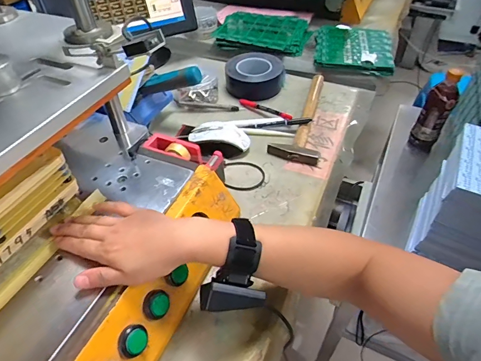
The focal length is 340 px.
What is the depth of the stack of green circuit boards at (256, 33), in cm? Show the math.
Edges: (217, 27), (309, 39)
Real size parallel to the image plane: about 27.1 cm
Apparent size = sqrt((309 - 217)^2 + (39 - 27)^2) = 93 px
Depth = focal length * real size / apparent size = 340 * 27.1 / 93 = 99.1 cm
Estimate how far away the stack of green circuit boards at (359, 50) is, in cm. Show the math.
Edges: (315, 46), (393, 54)
Real size parallel to the image plane: about 21.5 cm
Apparent size = sqrt((393 - 315)^2 + (54 - 46)^2) = 78 px
Depth = focal length * real size / apparent size = 340 * 21.5 / 78 = 93.7 cm
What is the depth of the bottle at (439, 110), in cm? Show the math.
Edges: (454, 68), (411, 145)
Real size parallel to the image plane: about 19.6 cm
Apparent size = sqrt((454 - 411)^2 + (145 - 68)^2) = 88 px
Depth = focal length * real size / apparent size = 340 * 19.6 / 88 = 75.7 cm
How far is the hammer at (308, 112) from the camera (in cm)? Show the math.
Edges: (314, 75), (311, 166)
Real size parallel to the image plane: about 19.2 cm
Apparent size = sqrt((314 - 311)^2 + (166 - 75)^2) = 91 px
Depth = focal length * real size / apparent size = 340 * 19.2 / 91 = 71.7 cm
